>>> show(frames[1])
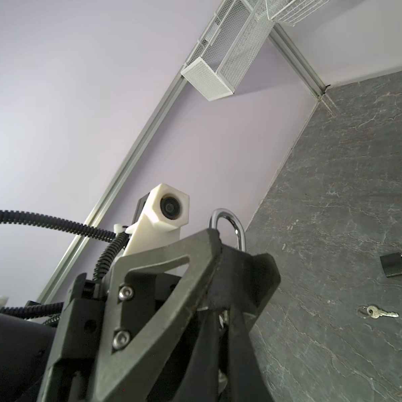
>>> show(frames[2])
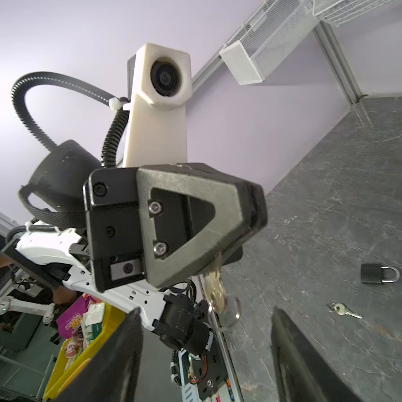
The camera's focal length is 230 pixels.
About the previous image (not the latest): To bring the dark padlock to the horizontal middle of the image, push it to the left.
